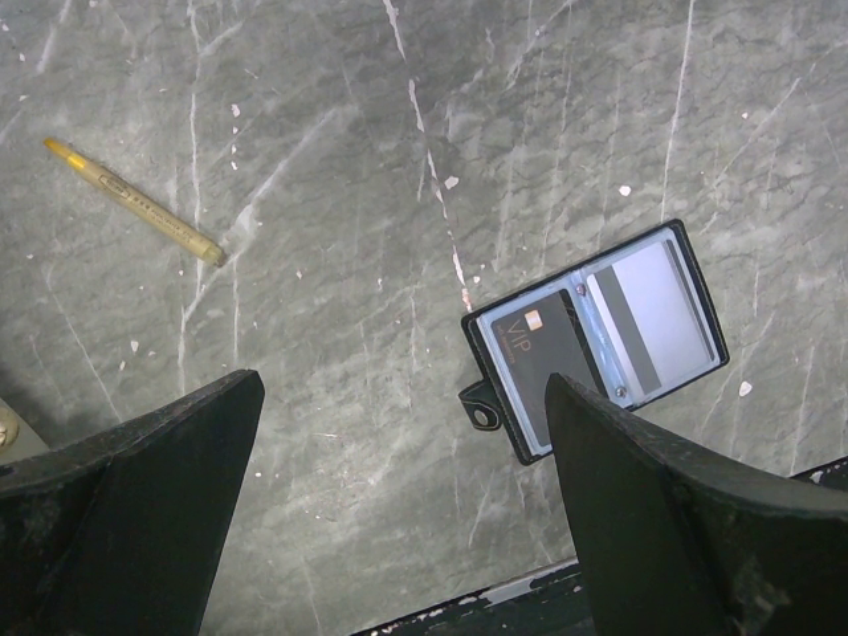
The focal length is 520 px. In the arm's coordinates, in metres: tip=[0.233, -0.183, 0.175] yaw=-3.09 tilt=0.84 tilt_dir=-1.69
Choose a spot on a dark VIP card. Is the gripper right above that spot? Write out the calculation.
Dark VIP card: pixel (539, 338)
Going straight down, the gripper lands at: (381, 341)
Offset right in the picture ≈ 0.096 m
Offset up in the picture ≈ 0.001 m
Picture right, in the arm's axes = (cos(yaw), sin(yaw)) = (cos(-3.09), sin(-3.09)) = (-0.999, -0.052)
Picture up, in the arm's axes = (-sin(yaw), cos(yaw)) = (0.052, -0.999)
Move = offset right * picture right + offset up * picture up = 0.096 * (-0.999, -0.052) + 0.001 * (0.052, -0.999) = (-0.096, -0.006) m
Target = tip + move = (0.233, -0.183) + (-0.096, -0.006) = (0.137, -0.189) m
Length of the move = sqrt((-0.096)^2 + (-0.006)^2) = 0.096 m
Lined up (within 0.02 m)? 0.096 >= 0.02, so no
